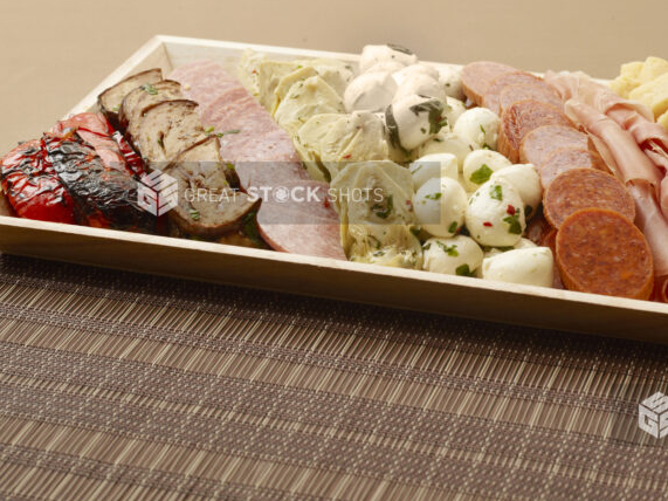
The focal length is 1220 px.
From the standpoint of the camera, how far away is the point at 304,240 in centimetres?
210

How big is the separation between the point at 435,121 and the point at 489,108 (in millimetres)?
214

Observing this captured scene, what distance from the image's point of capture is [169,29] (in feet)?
11.2

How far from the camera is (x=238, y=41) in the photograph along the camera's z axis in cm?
332

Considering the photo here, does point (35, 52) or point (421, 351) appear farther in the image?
point (35, 52)

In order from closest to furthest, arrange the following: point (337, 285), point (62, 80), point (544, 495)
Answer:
point (544, 495) → point (337, 285) → point (62, 80)

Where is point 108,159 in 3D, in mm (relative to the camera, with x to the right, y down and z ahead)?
(-431, -173, 2300)

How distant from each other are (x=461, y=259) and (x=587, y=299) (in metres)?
0.23

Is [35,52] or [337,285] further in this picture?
[35,52]

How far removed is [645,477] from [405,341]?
1.51ft

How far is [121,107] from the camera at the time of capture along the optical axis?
8.10ft

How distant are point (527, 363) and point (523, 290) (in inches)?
4.7

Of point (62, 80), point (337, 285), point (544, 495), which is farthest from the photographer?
point (62, 80)

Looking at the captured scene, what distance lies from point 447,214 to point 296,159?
1.10 ft

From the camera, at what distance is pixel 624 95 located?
2518mm

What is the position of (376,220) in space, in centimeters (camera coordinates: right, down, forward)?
(7, -5, 212)

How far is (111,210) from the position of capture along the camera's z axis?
2.17 m

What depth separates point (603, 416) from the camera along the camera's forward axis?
1.87 m

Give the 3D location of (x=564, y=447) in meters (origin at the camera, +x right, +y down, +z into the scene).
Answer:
(0.34, 0.29, 1.81)

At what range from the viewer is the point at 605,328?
6.55 ft

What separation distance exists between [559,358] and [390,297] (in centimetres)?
30

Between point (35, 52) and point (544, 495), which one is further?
point (35, 52)

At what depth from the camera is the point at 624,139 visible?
2.23 metres
